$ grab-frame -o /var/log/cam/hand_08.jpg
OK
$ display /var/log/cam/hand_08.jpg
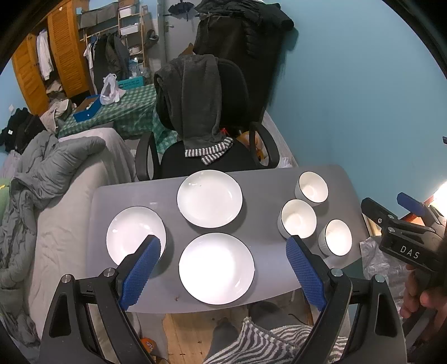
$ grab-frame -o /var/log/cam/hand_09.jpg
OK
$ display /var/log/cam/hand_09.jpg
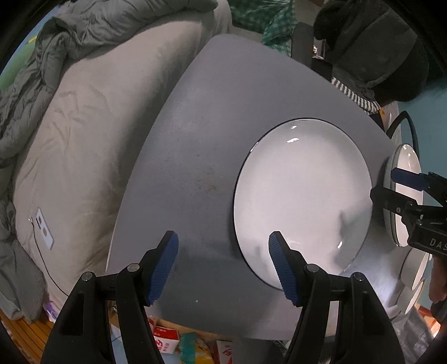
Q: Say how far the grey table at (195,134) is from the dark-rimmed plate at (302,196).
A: Approximately 128mm.
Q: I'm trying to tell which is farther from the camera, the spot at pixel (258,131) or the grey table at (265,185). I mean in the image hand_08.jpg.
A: The spot at pixel (258,131) is deeper.
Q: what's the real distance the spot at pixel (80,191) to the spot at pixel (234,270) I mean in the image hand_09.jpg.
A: Looks like 477mm.
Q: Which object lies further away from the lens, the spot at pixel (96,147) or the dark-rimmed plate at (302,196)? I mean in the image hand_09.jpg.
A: Farther: the spot at pixel (96,147)
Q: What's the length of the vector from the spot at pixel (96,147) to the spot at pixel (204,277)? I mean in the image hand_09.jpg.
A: Close to 450mm.
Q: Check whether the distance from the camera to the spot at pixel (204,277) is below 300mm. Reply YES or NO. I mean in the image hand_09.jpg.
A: YES.
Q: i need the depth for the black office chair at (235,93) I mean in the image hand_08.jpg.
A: Roughly 729mm from the viewpoint.
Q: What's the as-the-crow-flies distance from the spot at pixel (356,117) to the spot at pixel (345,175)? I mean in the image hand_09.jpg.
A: Approximately 111mm.
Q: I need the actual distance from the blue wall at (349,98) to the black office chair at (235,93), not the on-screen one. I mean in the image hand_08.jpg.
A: approx 515mm
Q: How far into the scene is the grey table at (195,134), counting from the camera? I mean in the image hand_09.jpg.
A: About 164mm from the camera.
